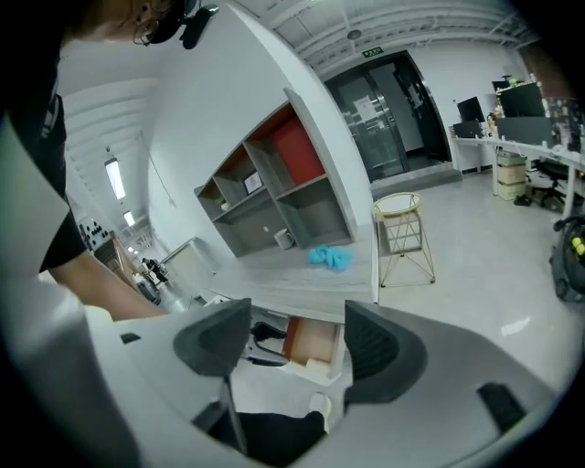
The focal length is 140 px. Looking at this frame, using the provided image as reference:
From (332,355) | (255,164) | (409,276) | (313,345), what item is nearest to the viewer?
(332,355)

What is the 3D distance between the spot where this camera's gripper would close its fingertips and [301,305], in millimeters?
306

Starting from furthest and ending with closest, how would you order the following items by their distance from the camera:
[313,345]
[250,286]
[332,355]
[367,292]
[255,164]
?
[250,286]
[255,164]
[313,345]
[332,355]
[367,292]

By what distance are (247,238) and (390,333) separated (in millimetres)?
1101

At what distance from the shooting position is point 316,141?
15.83 inches

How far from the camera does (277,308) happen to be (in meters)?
0.399

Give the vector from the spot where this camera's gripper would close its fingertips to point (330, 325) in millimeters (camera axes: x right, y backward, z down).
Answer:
(121, -300, 253)

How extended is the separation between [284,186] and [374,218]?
1637 millimetres

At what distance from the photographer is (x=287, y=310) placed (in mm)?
376

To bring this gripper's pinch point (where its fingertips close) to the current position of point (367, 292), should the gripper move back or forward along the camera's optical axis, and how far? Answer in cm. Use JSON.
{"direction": "forward", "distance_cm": 20.0}

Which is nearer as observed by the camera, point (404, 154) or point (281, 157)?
point (281, 157)

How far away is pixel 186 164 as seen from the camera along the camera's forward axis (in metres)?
0.935

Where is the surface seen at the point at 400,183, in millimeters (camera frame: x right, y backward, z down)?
(2126, -2323, -1045)

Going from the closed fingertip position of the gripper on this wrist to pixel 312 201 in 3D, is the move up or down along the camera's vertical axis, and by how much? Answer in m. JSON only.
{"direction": "up", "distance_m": 0.212}

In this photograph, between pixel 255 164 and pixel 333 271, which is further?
pixel 255 164

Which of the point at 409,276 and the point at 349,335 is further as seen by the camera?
the point at 409,276

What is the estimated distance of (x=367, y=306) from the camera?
2.92 inches

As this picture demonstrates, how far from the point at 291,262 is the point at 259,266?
22.2 cm

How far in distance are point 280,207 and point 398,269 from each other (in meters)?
1.169

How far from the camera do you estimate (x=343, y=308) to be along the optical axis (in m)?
0.302

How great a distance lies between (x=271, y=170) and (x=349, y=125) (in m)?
2.930

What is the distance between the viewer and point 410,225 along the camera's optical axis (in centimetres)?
102.0

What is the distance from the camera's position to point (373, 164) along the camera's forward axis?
8.525 feet

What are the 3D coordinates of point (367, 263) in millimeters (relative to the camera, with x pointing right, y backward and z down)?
(220, -392, 90)

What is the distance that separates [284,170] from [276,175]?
0.045 metres

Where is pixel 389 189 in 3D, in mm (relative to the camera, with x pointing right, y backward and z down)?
(1856, -2368, -892)

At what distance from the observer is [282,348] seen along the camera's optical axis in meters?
0.403
